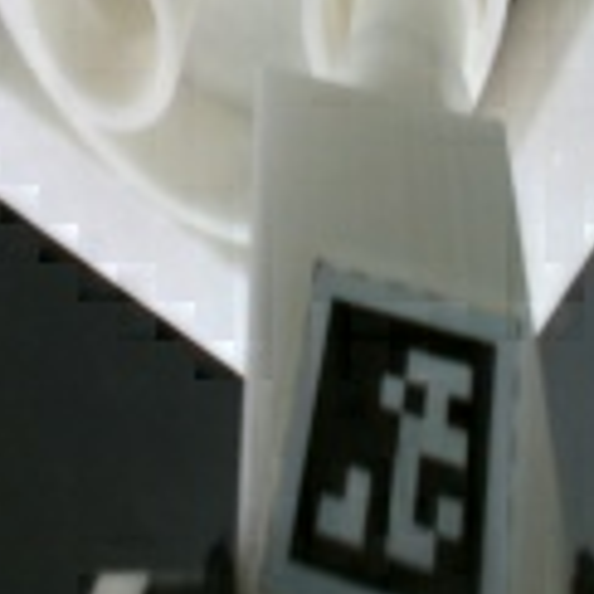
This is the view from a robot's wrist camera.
What is the distance between the camera and the spot at (65, 304)?
24.5 cm

i need the depth for the spot at (80, 323)
24.8 cm

Distance of the spot at (231, 236) from the lens?
17.2 cm

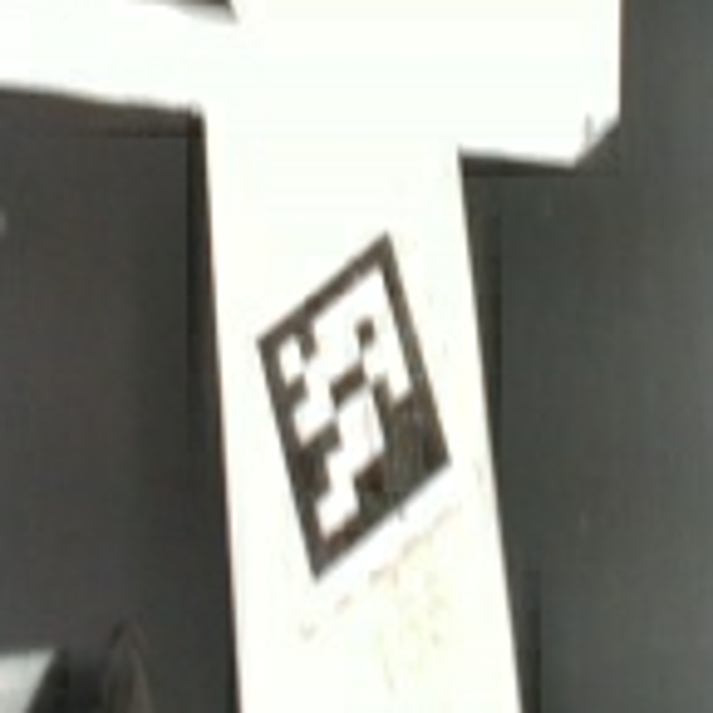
What is the distance between the camera and the spot at (307, 282)?
10.5 cm

i need the depth for the spot at (705, 607)
12.8 cm

Distance of the spot at (641, 563) from the lens?
13.0 cm

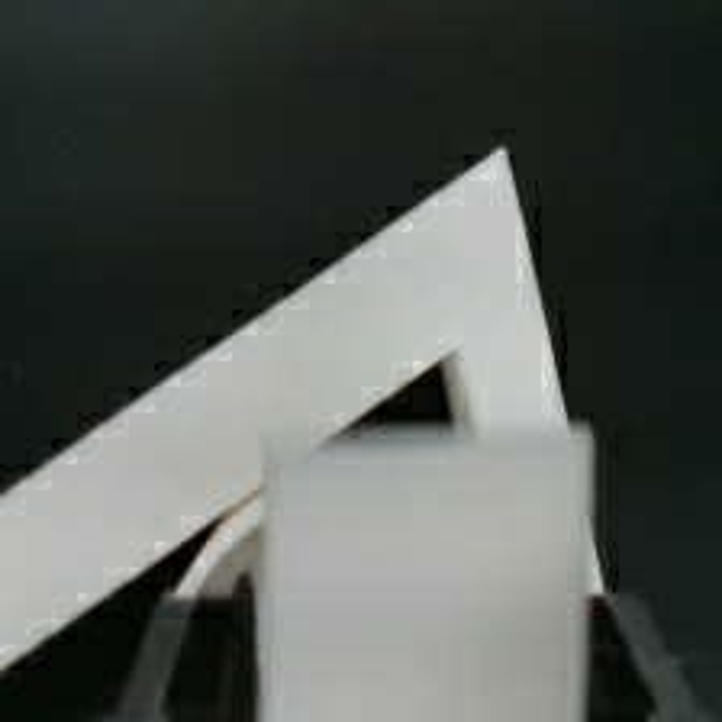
What is the distance between the camera and the spot at (217, 269)?
14.2 cm

i need the depth for the spot at (56, 66)
14.0 cm

Distance of the spot at (149, 314) from the lens?
14.2 cm

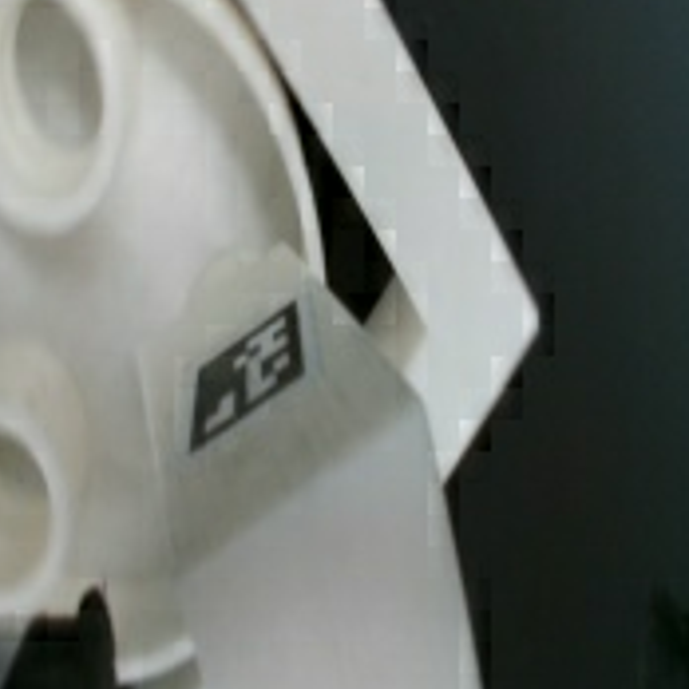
What is the distance between the camera and the spot at (477, 595)?
19.8 cm

i need the depth for the spot at (393, 227)
13.9 cm

Distance of the spot at (457, 647) from the lens?
8.8 cm

